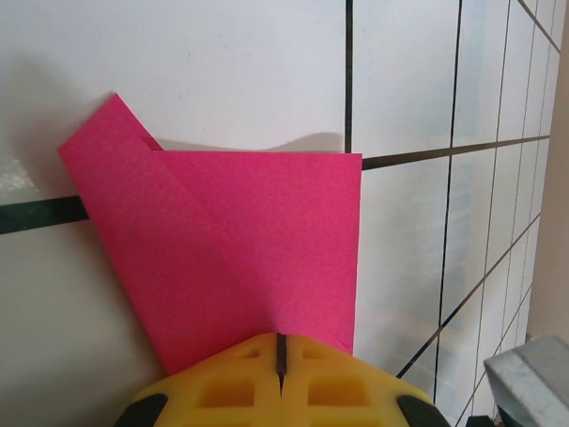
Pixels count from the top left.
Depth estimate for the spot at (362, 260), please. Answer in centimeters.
13.2 centimeters.
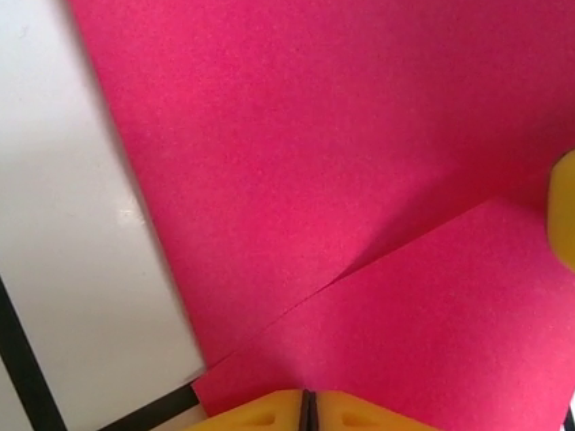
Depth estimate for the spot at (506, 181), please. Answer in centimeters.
11.2 centimeters.
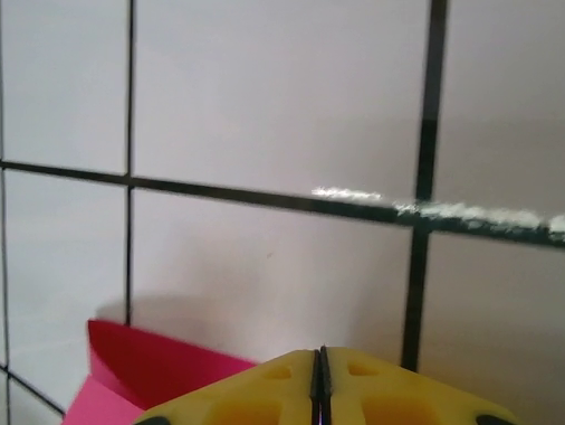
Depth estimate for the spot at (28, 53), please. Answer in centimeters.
18.5 centimeters.
